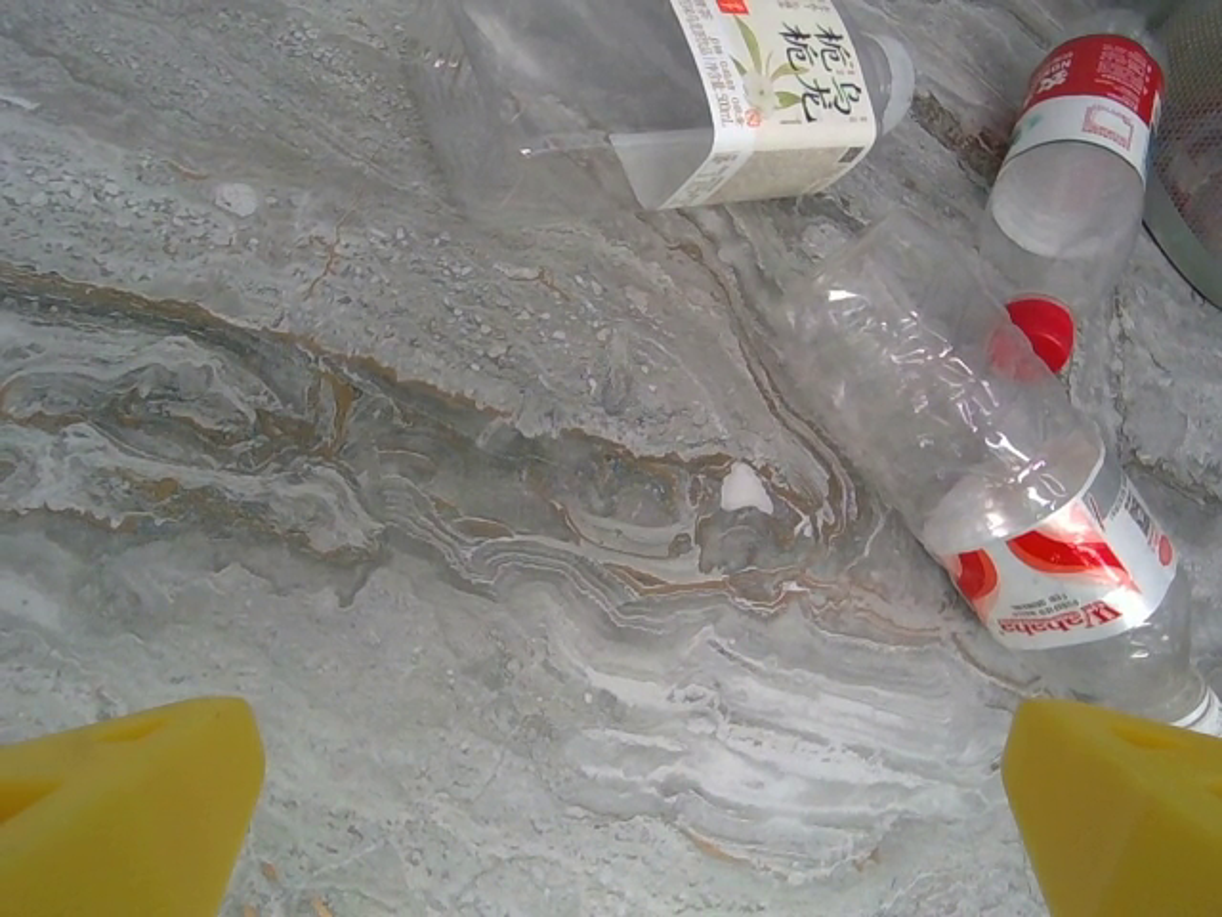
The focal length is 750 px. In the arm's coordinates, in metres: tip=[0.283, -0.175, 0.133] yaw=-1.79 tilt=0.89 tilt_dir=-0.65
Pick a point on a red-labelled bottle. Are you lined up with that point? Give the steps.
Red-labelled bottle: at (1079, 125)
Where the gripper would land if lowered straight down: (420, 729)
Error right in the picture ~ 0.252 m
Error up in the picture ~ 0.252 m
Picture right, in the arm's axes = (cos(yaw), sin(yaw)) = (cos(-1.79), sin(-1.79)) = (-0.217, -0.976)
Picture up, in the arm's axes = (-sin(yaw), cos(yaw)) = (0.976, -0.217)
Move = error right * picture right + error up * picture up = 0.252 * (-0.217, -0.976) + 0.252 * (0.976, -0.217) = (0.191, -0.301) m
Target = tip + move = (0.283, -0.175) + (0.191, -0.301) = (0.474, -0.476) m
Length of the move = sqrt(0.191**2 + (-0.301)**2) = 0.356 m
Lined up (within 0.02 m)? 0.356 >= 0.02, so no
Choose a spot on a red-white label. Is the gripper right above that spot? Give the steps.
Red-white label: at (1062, 572)
Where the gripper would land if lowered straight down: (420, 729)
Error right in the picture ~ 0.192 m
Error up in the picture ~ 0.049 m
Picture right, in the arm's axes = (cos(yaw), sin(yaw)) = (cos(-1.79), sin(-1.79)) = (-0.217, -0.976)
Picture up, in the arm's axes = (-sin(yaw), cos(yaw)) = (0.976, -0.217)
Move = error right * picture right + error up * picture up = 0.192 * (-0.217, -0.976) + 0.049 * (0.976, -0.217) = (0.006, -0.198) m
Target = tip + move = (0.283, -0.175) + (0.006, -0.198) = (0.289, -0.373) m
Length of the move = sqrt(0.006**2 + (-0.198)**2) = 0.198 m
Lined up (within 0.02 m)? 0.198 >= 0.02, so no
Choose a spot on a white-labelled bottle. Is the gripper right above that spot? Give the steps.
White-labelled bottle: at (745, 98)
Where the gripper would land if lowered straight down: (420, 729)
Error right in the picture ~ 0.073 m
Error up in the picture ~ 0.189 m
Picture right, in the arm's axes = (cos(yaw), sin(yaw)) = (cos(-1.79), sin(-1.79)) = (-0.217, -0.976)
Picture up, in the arm's axes = (-sin(yaw), cos(yaw)) = (0.976, -0.217)
Move = error right * picture right + error up * picture up = 0.073 * (-0.217, -0.976) + 0.189 * (0.976, -0.217) = (0.169, -0.112) m
Target = tip + move = (0.283, -0.175) + (0.169, -0.112) = (0.452, -0.287) m
Length of the move = sqrt(0.169**2 + (-0.112)**2) = 0.203 m
Lined up (within 0.02 m)? 0.203 >= 0.02, so no
